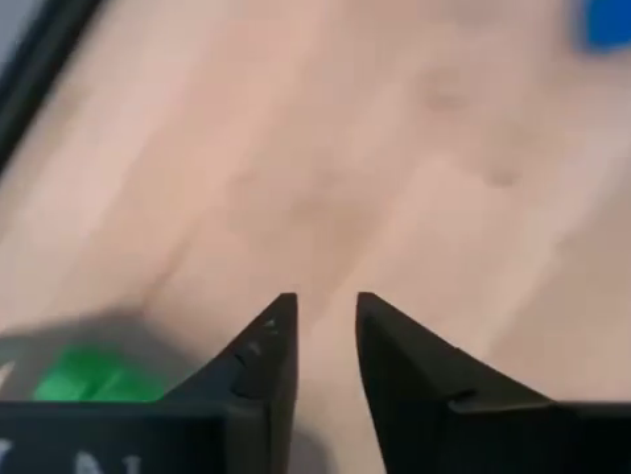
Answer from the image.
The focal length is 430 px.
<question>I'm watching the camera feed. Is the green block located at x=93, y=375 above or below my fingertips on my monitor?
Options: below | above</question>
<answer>below</answer>
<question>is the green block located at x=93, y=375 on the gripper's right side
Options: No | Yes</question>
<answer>No</answer>
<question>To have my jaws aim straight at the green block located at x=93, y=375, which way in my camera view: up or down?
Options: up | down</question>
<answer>down</answer>
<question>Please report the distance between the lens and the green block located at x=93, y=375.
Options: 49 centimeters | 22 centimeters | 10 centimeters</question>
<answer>22 centimeters</answer>
